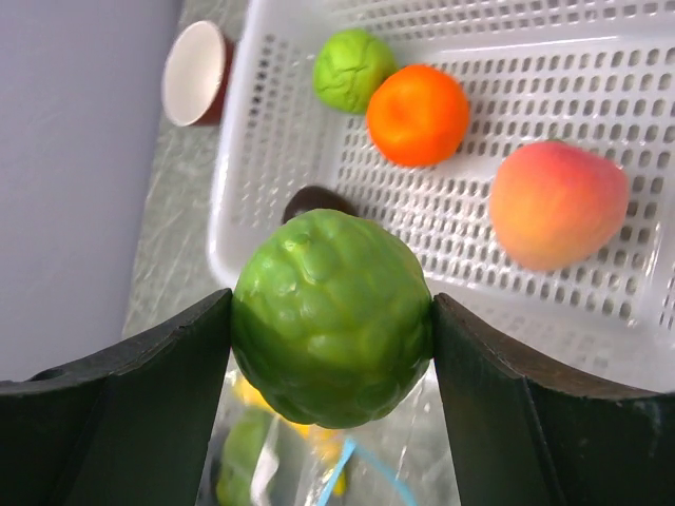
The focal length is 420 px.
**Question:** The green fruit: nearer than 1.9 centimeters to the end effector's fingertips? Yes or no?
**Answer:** No

